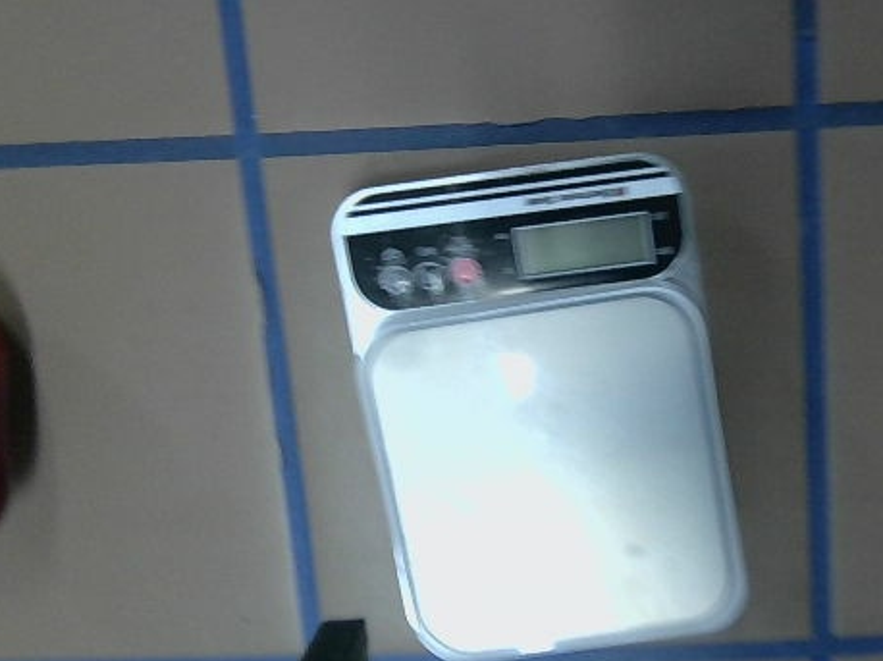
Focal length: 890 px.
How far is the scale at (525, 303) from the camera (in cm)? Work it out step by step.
True span ≈ 20.4 cm
Edge pixels: (504, 170), (574, 649)
Span in pixels = sqrt((574 - 504)^2 + (649 - 170)^2) = 484 px
Distance from the camera = focal length * true span / span in pixels = 890 * 20.4 / 484 = 37.5 cm
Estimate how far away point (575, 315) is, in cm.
35.8
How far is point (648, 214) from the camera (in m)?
0.36
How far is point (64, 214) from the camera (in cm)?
38.7
